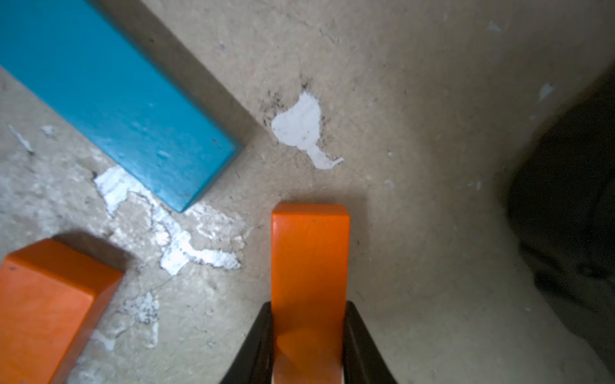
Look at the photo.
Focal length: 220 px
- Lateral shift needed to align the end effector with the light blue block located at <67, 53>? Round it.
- Left by 0.07 m.
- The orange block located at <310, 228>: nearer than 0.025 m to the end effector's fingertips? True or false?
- False.
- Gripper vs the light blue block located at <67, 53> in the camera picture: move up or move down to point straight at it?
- Up.
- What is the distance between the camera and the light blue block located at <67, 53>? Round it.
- 0.06 m.
